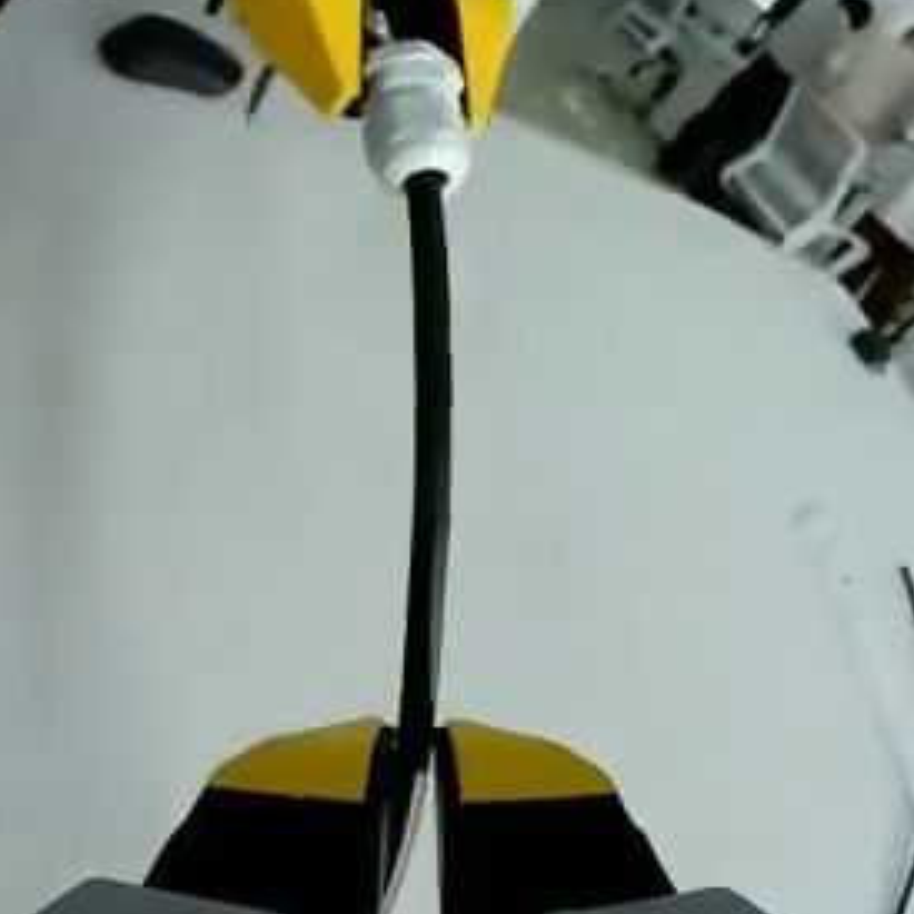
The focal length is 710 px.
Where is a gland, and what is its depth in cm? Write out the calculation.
Pixel: (411, 125)
Edges: (361, 116), (462, 116)
Size in pixels = 462 - 361 = 101 px
Actual size ~ 1.8 cm
Distance = focal length * actual size / size in pixels = 710 * 1.8 / 101 = 12.7 cm
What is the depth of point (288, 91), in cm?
48.9
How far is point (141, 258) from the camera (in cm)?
31.2
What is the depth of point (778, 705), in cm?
31.1
